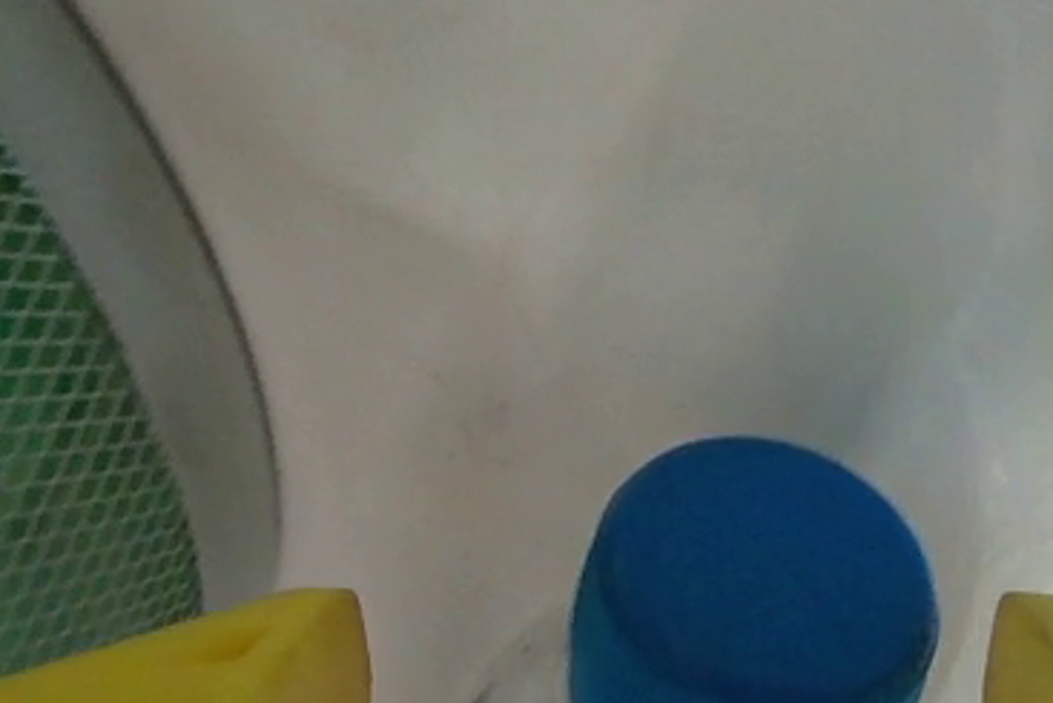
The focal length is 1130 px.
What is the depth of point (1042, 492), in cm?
11.0
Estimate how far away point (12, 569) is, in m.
0.123
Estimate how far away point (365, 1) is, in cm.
11.5
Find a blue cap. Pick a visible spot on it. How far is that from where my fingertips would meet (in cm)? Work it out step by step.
Where the fingertips would meet: at (679, 647), depth ≈ 9.4 cm
Blue cap: at (756, 609), depth ≈ 8.8 cm
Forward = object depth - fingertip depth = 8.8 - 9.4 = -0.6 cm
Right of the fingertips ≈ 0.6 cm
Down from the fingertips ≈ -0.5 cm
Straight-line distance = √(forward² + right² + down²) = √((-0.6)² + 0.6² + (-0.5)²) = 1.0 cm
